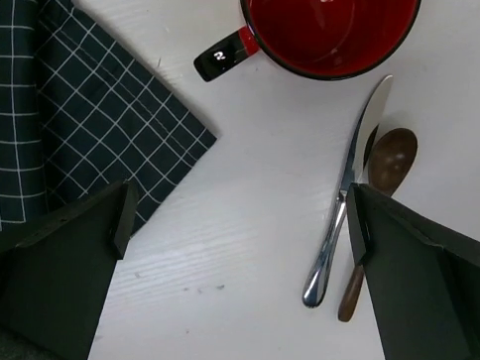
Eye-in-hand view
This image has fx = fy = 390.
1. Which half of the frame is the better place to drop a tool that must not touch the part of the cloth @ <112, 124>, left or right?
right
2. I want a half-size crop that excludes the part of the cloth @ <112, 124>. Which half do I discard, left or right?
left
